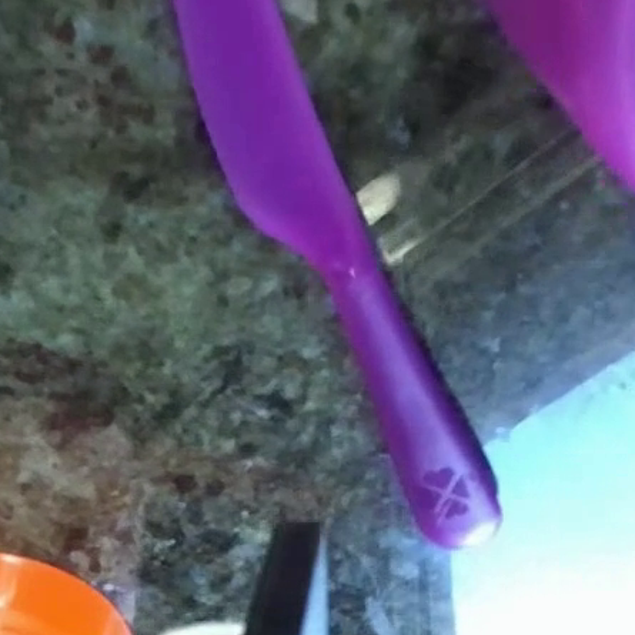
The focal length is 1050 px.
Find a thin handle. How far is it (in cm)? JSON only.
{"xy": [440, 465], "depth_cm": 26.0}
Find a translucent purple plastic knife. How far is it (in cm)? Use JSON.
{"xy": [294, 197], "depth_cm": 21.4}
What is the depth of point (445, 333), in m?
0.241
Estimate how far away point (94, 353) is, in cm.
24.1
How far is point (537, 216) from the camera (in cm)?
22.2
